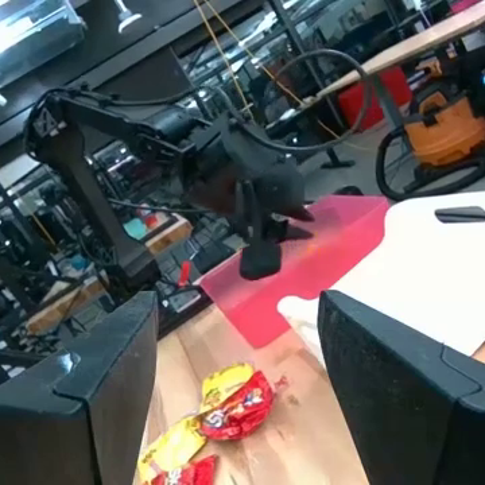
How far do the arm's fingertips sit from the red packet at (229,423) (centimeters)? 33.8 cm.
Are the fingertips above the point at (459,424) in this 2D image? Yes.
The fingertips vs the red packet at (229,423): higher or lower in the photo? Higher.
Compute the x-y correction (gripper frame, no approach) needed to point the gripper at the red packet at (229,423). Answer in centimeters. 1.0 cm to the right, then 24.9 cm down.
